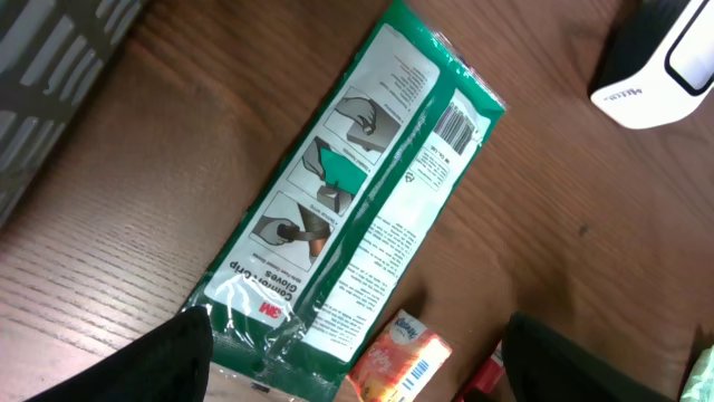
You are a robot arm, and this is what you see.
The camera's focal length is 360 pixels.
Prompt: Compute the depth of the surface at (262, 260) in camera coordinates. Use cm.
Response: 25.5 centimeters.

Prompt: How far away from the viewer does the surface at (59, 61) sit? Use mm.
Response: 148 millimeters.

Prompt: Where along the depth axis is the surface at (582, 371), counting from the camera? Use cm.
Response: 6.4 centimeters.

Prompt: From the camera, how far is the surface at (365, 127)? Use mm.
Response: 275 millimeters.

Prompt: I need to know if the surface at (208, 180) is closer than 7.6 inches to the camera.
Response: No.

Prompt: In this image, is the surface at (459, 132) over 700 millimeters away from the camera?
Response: No.

